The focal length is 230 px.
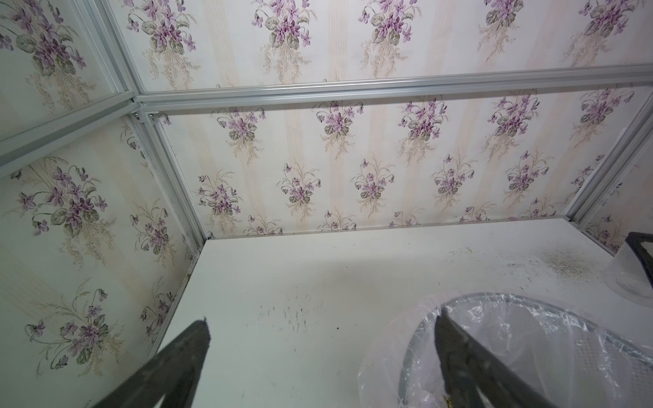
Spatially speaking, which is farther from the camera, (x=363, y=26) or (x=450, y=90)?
(x=450, y=90)

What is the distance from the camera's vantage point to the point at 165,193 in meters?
0.574

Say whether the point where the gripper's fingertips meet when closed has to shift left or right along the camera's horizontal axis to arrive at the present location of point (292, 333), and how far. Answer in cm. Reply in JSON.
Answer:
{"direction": "left", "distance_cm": 6.3}

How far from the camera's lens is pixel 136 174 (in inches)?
19.29

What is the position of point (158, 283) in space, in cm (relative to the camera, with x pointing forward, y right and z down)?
(54.5, -38.9, 18.4)

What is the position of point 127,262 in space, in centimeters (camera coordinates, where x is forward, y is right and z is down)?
(45.9, -39.1, 11.5)

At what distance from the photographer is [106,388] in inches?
15.86

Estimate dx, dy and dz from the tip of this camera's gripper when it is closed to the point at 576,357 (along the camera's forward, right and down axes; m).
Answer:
(0.102, 0.219, 0.076)

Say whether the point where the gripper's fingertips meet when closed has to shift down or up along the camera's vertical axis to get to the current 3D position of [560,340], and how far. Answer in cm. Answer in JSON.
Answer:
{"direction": "down", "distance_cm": 6.6}

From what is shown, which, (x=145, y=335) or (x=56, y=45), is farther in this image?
(x=145, y=335)

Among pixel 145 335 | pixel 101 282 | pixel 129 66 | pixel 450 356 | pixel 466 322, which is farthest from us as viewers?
pixel 145 335

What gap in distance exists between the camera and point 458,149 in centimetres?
61.9

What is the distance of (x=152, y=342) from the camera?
514 millimetres

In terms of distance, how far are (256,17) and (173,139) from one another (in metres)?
0.315

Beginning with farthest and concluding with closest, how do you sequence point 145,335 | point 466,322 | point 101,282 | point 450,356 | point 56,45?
point 145,335
point 101,282
point 56,45
point 466,322
point 450,356

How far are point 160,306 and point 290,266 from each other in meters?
0.316

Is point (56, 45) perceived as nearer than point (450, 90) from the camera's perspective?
Yes

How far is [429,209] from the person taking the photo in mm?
713

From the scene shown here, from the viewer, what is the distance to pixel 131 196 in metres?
0.474

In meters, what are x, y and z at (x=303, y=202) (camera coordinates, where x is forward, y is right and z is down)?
(0.671, -0.056, 0.003)

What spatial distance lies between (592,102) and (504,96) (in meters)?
0.227

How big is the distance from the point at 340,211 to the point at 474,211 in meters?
0.431

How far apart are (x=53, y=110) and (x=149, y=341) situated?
1.478ft

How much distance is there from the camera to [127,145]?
46.7 centimetres

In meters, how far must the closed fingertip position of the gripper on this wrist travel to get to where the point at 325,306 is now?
0.455

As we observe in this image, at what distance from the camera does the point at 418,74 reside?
0.515 meters

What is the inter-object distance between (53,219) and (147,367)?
43.4 cm
